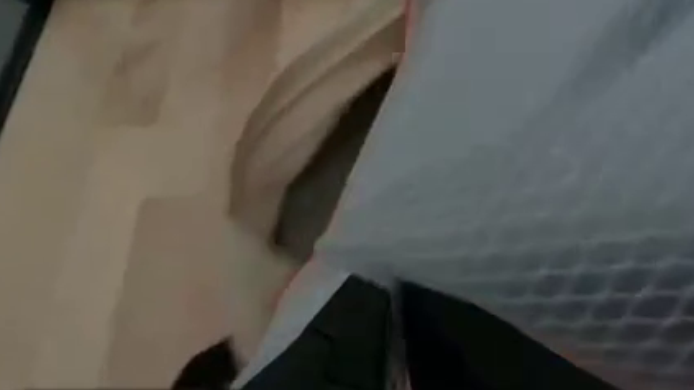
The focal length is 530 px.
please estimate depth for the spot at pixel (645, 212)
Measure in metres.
I'd estimate 0.089 m.
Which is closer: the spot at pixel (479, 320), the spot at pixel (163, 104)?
The spot at pixel (479, 320), by the look of it.
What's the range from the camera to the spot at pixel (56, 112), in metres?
The depth is 0.398 m.
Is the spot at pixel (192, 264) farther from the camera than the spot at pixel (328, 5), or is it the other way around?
The spot at pixel (328, 5) is further.
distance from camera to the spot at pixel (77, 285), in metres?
That's 0.324 m.
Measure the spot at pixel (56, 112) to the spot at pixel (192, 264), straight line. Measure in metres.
Roughly 0.177 m in a straight line.
